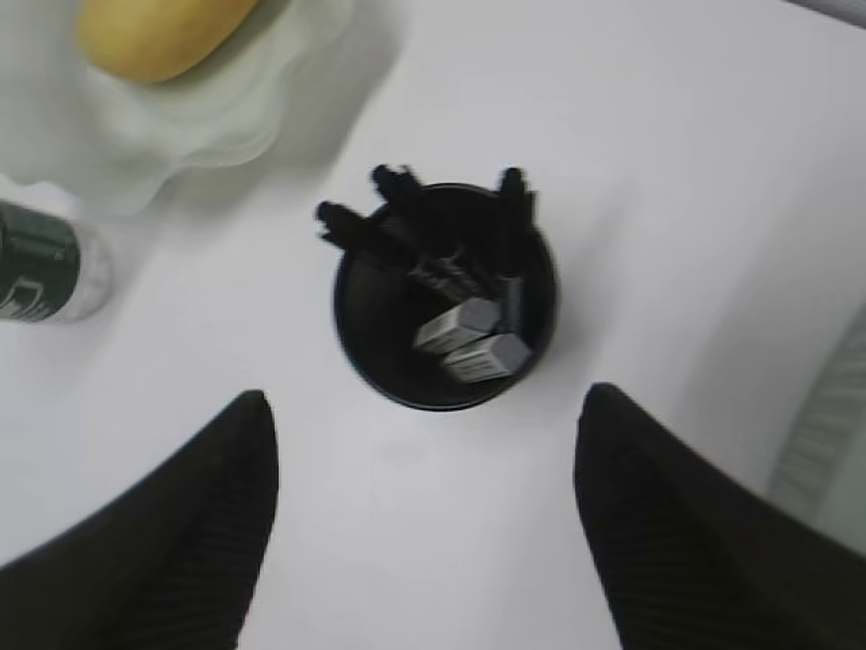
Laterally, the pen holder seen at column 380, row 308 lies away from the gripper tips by 1.8 centimetres to the left.
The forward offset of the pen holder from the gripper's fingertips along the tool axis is 15.3 centimetres.
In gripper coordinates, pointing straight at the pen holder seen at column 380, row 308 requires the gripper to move down.
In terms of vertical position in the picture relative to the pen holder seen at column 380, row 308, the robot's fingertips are further down.
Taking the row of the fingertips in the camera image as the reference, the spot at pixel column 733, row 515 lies below it.
